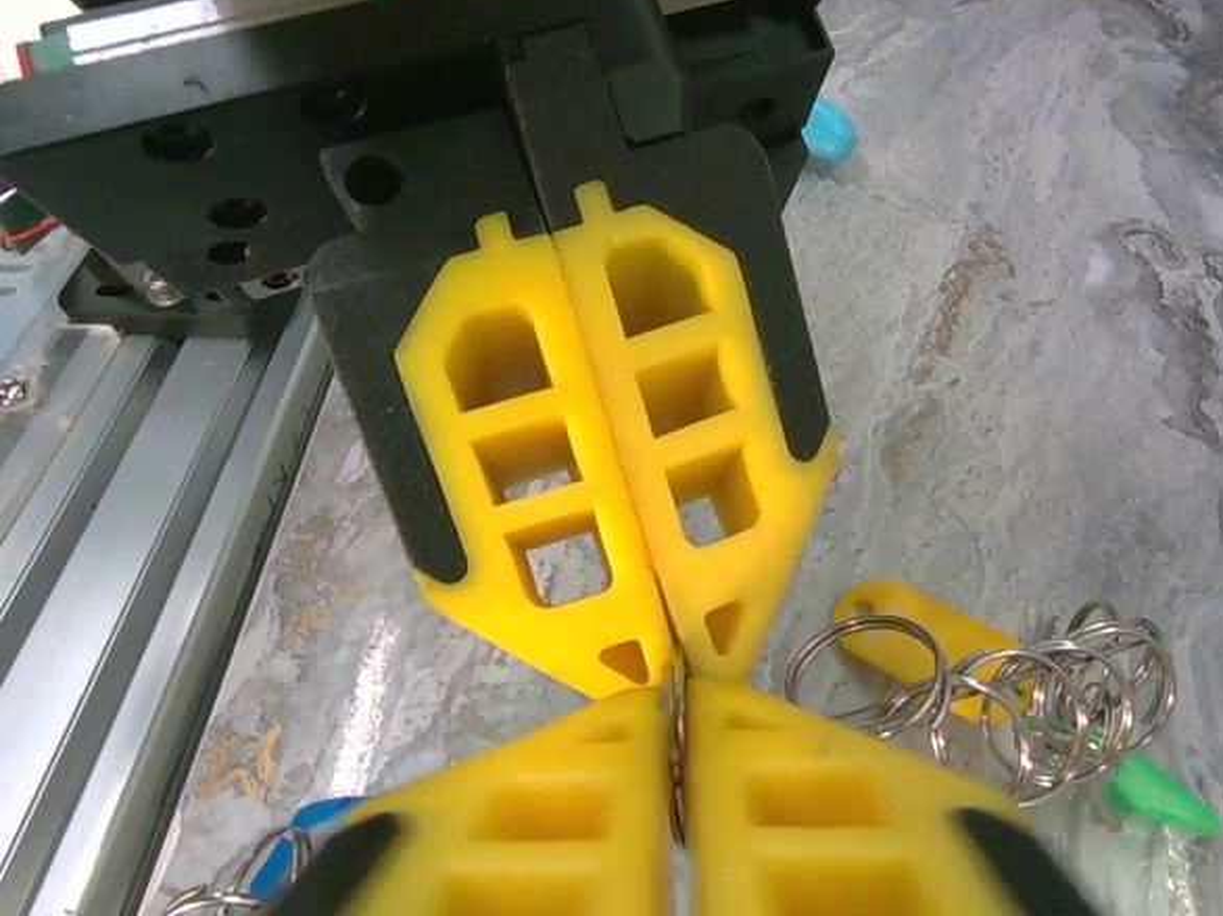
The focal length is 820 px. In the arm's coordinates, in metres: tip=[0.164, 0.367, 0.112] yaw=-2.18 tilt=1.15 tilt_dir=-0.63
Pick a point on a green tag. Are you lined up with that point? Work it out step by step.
Green tag: at (1161, 800)
Spot straight below the gripper: (655, 889)
Error right in the image ≈ 0.104 m
Error up in the image ≈ 0.013 m
Image right, in the arm's axes = (cos(yaw), sin(yaw)) = (cos(-2.18), sin(-2.18)) = (-0.572, -0.820)
Image up, in the arm's axes = (-sin(yaw), cos(yaw)) = (0.820, -0.572)
Move = error right × image right + error up × image up = 0.104 × (-0.572, -0.820) + 0.013 × (0.820, -0.572) = (-0.049, -0.093) m
Target = tip + move = (0.164, 0.367) + (-0.049, -0.093) = (0.115, 0.274) m
Length of the move = √((-0.049)² + (-0.093)²) = 0.105 m
Lined up (within 0.02 m)? 0.105 ≥ 0.02, so no
